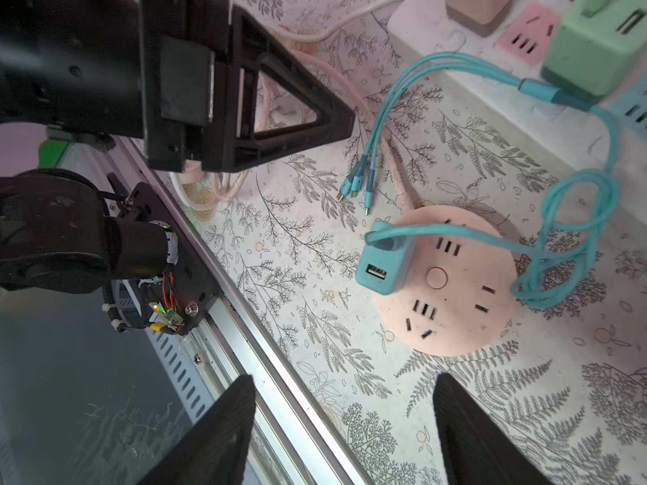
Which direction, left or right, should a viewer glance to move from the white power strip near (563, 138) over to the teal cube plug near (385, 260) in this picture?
left
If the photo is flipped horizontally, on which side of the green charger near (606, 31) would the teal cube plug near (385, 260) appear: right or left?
right
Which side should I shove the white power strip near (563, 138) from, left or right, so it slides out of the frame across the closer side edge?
left
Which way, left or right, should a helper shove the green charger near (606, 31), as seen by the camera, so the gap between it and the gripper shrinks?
left
